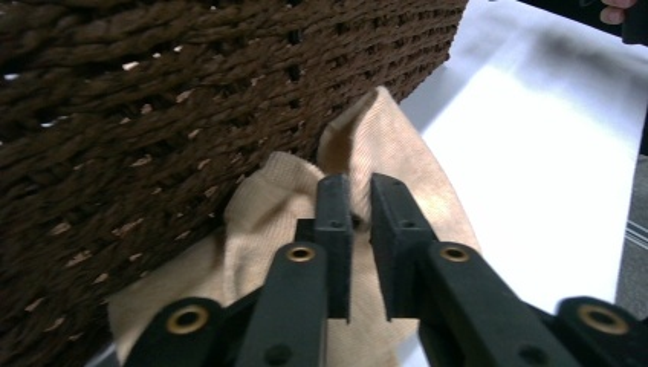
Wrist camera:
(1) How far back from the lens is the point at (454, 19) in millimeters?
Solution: Approx. 226 millimetres.
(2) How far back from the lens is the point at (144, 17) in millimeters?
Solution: Approx. 67 millimetres.
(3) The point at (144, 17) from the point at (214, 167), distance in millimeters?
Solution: Approx. 50 millimetres.
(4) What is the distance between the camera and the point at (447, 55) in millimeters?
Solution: Approx. 262 millimetres.
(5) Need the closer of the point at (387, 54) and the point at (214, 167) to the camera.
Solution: The point at (214, 167).
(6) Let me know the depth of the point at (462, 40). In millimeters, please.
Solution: Approx. 301 millimetres.
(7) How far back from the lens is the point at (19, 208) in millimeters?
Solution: Approx. 67 millimetres.
